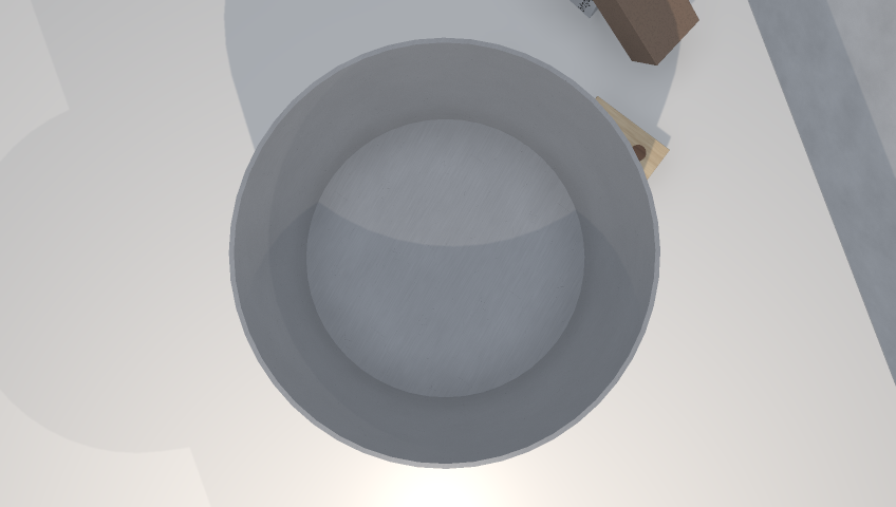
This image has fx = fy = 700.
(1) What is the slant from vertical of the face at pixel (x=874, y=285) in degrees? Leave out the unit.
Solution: 0
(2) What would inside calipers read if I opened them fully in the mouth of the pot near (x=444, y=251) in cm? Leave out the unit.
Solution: 23.7
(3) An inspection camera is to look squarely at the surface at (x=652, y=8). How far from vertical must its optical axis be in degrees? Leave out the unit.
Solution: 33
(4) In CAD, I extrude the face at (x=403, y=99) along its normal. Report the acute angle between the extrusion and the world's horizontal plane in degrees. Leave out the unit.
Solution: 4
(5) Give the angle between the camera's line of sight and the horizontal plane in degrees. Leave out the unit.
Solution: 88
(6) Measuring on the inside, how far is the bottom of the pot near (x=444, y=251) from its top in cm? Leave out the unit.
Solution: 15.8
